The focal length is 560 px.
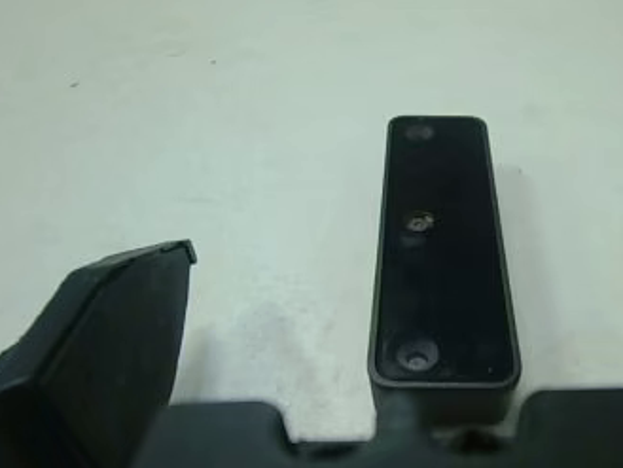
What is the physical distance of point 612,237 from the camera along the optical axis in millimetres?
138

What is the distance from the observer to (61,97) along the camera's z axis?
0.21 m

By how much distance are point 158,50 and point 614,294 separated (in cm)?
18.7

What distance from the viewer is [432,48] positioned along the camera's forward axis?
0.717ft

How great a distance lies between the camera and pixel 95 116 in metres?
0.20

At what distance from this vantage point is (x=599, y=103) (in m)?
0.18

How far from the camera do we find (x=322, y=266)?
143 millimetres

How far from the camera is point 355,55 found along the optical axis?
8.60 inches

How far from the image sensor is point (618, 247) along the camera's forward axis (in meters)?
0.14

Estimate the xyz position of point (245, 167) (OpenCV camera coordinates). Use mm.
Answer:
(-19, -19, 175)

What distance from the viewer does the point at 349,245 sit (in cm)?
14.7

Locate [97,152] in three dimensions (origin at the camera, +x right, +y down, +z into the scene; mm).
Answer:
(-63, -24, 186)

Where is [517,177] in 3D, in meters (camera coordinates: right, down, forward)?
(0.060, -0.017, 0.159)
